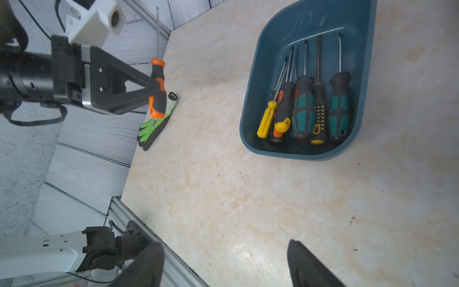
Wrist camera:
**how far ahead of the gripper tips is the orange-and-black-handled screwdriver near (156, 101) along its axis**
about 17.1 centimeters

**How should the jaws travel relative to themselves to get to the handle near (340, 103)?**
right 15.8 centimeters, up 4.4 centimeters, forward 17.0 centimeters

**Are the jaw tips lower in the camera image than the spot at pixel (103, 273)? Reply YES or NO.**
NO

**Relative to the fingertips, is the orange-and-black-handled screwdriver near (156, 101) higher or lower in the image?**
higher

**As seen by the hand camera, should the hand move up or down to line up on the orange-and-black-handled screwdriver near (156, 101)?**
up

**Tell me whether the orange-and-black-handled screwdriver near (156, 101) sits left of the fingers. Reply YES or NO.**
YES

